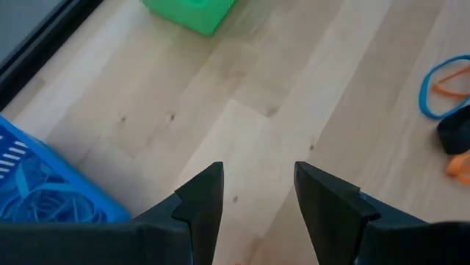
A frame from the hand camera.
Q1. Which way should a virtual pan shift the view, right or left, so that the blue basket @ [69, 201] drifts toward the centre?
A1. Left.

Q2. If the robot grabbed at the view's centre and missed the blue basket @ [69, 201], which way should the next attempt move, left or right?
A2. Left.

